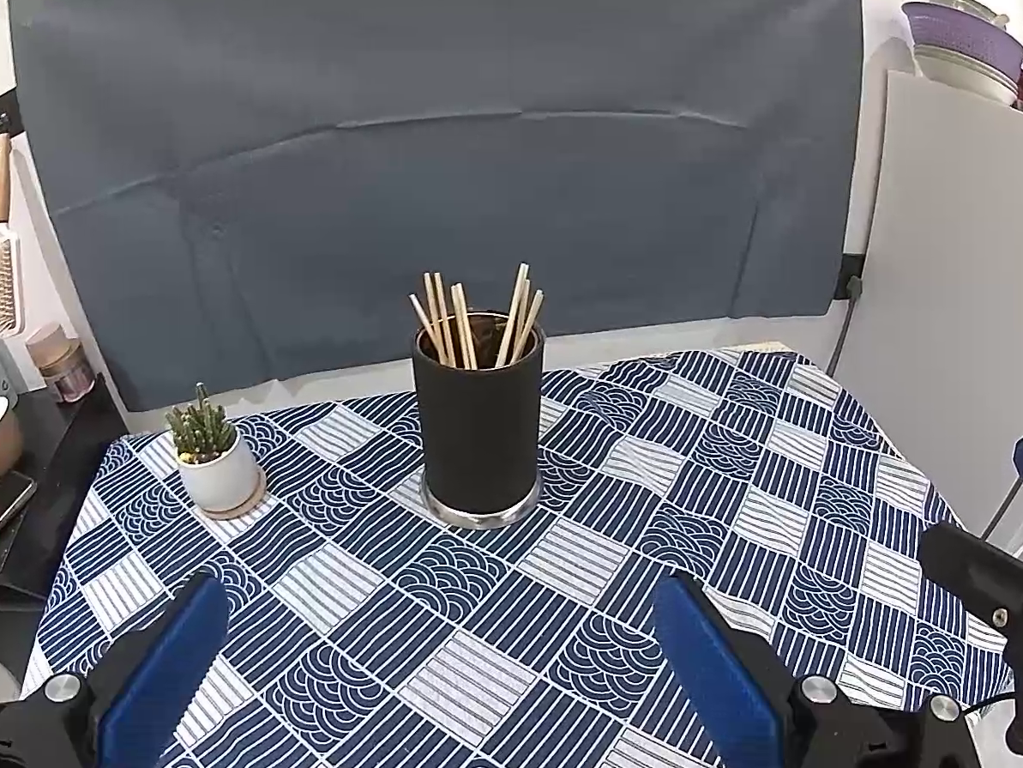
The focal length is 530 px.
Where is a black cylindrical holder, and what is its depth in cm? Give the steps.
Location: (479, 429)
Edge pixels: (421, 430), (538, 426)
Size in the image = √((538 − 421)² + (430 − 426)²) = 117 px
True size ≈ 9.9 cm
Depth = focal length × true size ÷ size in the image = 530 × 9.9 ÷ 117 = 44.8 cm
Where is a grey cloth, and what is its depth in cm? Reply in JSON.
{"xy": [440, 154], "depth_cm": 54.1}
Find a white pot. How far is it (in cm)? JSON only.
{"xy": [212, 455], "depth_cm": 47.9}
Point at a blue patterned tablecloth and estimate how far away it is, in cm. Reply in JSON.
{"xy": [526, 643], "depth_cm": 38.0}
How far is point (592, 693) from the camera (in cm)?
33.9
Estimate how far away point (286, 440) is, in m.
0.594
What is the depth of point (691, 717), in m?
0.310
